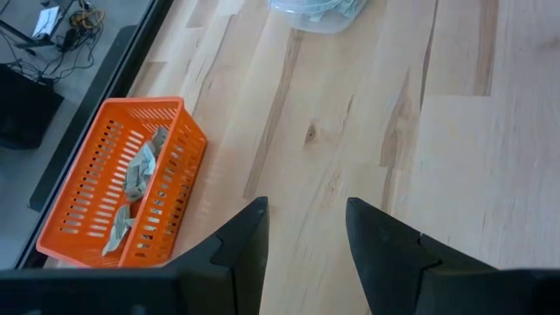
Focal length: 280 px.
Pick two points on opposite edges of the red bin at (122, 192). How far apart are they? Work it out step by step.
Real size ≈ 11.6 cm
Edge pixels: (73, 163), (188, 201)
Size in pixels = √((188 - 73)² + (201 - 163)²) = 121 px
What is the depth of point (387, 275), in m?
0.073
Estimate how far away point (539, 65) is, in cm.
19.5
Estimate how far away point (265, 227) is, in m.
0.091
